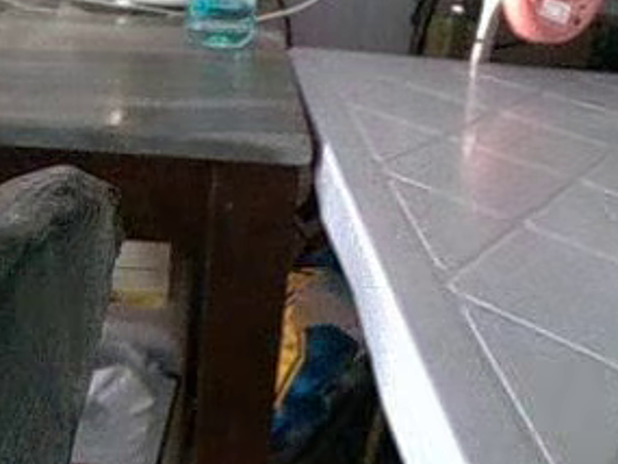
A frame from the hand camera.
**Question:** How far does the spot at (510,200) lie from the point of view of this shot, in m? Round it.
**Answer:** 0.55 m

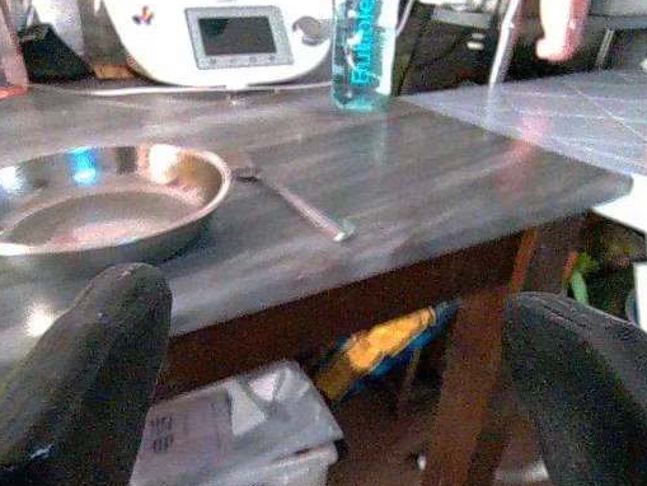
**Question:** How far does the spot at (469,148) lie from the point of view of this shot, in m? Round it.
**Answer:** 0.50 m

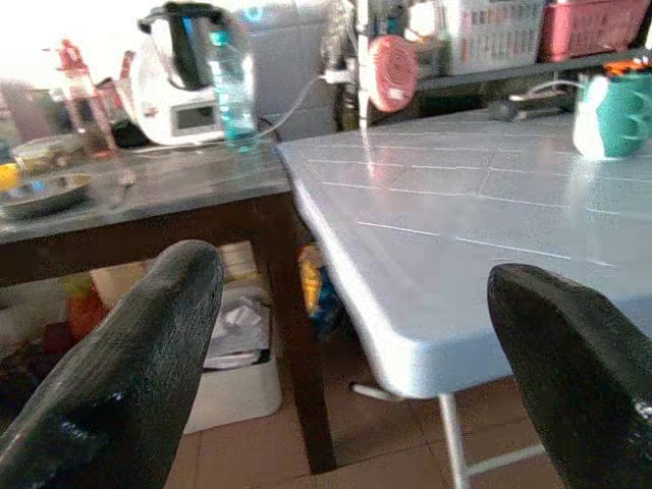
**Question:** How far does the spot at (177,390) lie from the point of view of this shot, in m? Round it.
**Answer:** 0.07 m

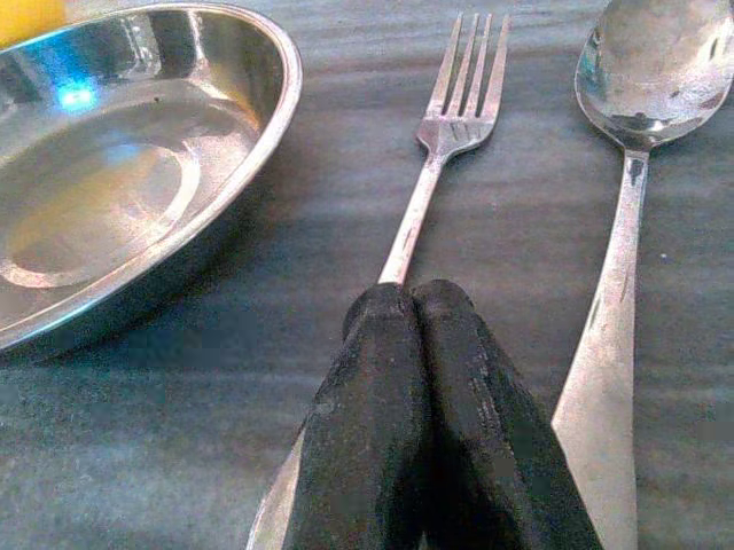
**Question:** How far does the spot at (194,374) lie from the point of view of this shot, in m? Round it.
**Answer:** 0.11 m

